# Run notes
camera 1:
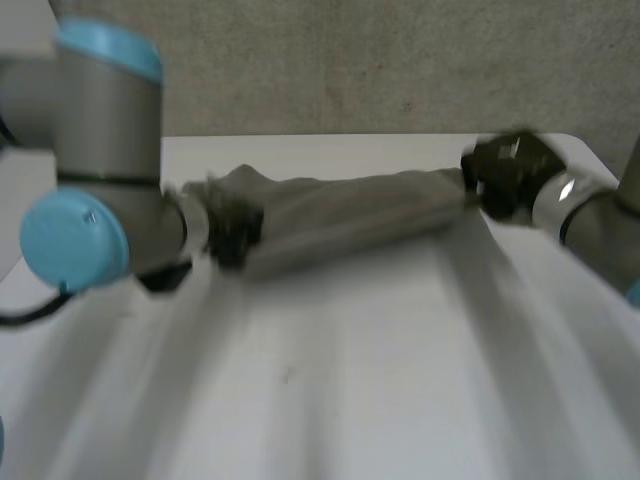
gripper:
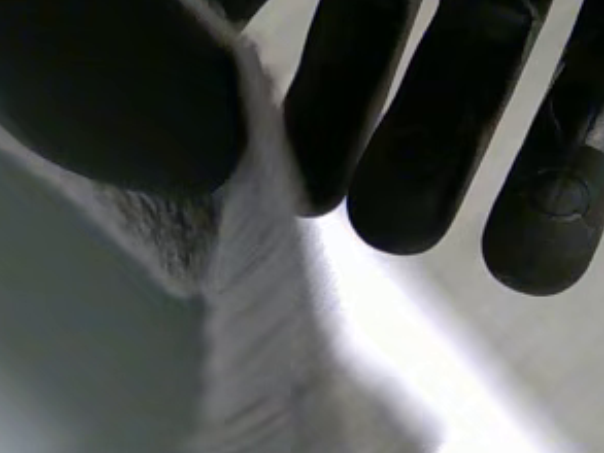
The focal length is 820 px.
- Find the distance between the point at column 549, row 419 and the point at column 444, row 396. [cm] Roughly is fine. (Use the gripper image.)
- Around 11cm
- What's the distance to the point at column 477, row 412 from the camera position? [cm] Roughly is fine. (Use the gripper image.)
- Around 59cm
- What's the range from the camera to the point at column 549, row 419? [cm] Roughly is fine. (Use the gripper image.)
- Around 63cm
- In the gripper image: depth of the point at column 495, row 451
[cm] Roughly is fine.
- Around 57cm
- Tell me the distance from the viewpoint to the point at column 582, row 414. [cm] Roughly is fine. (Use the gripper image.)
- Around 62cm
